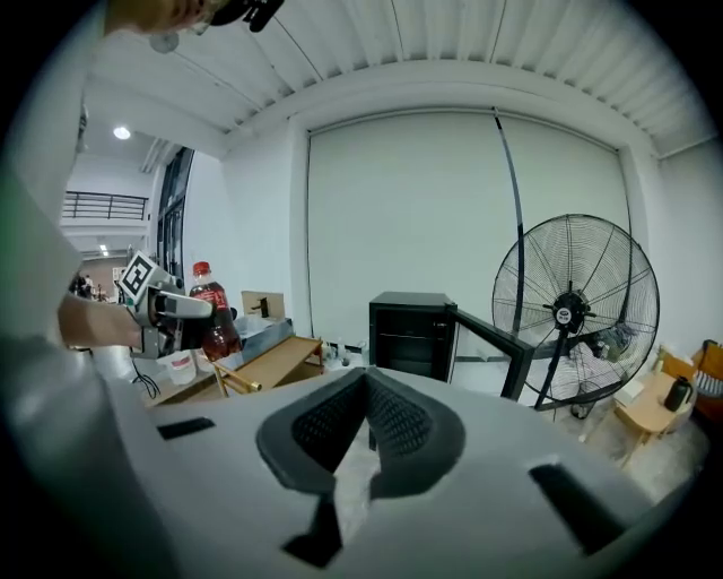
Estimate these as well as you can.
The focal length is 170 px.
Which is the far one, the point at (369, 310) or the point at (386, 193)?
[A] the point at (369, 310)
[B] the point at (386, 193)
B

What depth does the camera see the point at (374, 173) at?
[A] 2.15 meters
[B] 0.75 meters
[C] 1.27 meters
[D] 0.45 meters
C

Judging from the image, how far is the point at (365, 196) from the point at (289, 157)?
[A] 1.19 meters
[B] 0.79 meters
B

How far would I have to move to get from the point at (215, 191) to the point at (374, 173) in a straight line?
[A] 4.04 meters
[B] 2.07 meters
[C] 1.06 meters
B

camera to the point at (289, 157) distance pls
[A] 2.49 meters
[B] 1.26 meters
B

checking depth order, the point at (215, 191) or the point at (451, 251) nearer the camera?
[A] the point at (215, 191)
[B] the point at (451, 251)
B

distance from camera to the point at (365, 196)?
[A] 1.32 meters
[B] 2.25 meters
A

